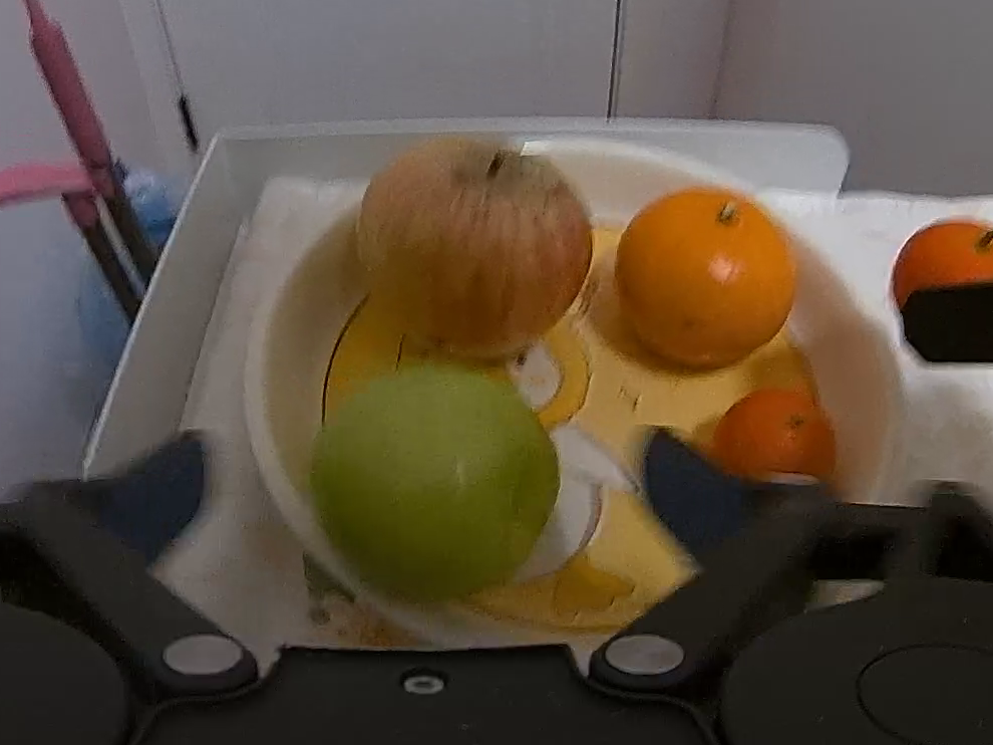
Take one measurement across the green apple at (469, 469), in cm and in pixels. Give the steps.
Physical span ≈ 5.0 cm
Opposite edges: (322, 523), (549, 440)
Span in pixels = √((549 − 322)² + (523 − 440)²) = 242 px
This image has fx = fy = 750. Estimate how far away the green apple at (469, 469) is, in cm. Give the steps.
Depth = focal length × physical span ÷ span in pixels = 750 × 5.0 ÷ 242 = 15.5 cm
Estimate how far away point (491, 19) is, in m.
1.171
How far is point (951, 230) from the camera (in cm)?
15.3
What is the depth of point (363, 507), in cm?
14.2
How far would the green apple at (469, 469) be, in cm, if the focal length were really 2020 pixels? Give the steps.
Depth = focal length × physical span ÷ span in pixels = 2020 × 5.0 ÷ 242 = 41.7 cm
